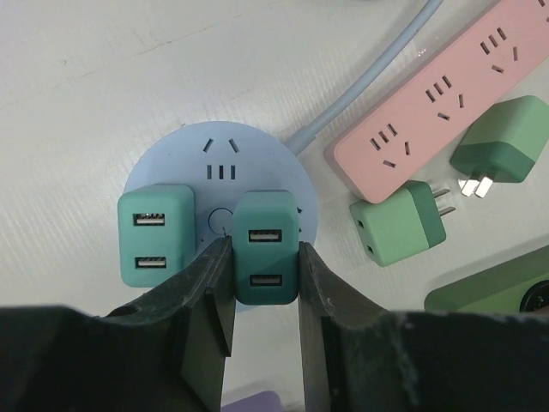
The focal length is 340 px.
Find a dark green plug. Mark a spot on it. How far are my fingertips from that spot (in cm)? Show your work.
Where the fingertips would meet: pixel (267, 245), depth ~ 15.0 cm
Dark green plug: pixel (267, 225), depth ~ 12.5 cm
Ahead = object depth - fingertip depth = 12.5 - 15.0 = -2.5 cm
Right of the fingertips ~ 0.0 cm
Down from the fingertips ~ -1.0 cm
Straight-line distance = sqrt(ahead**2 + right**2 + down**2) = sqrt((-2.5)**2 + 0.0**2 + (-1.0)**2) = 2.7 cm
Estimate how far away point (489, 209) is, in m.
0.233
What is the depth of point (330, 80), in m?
0.208
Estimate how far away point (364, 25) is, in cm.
20.6
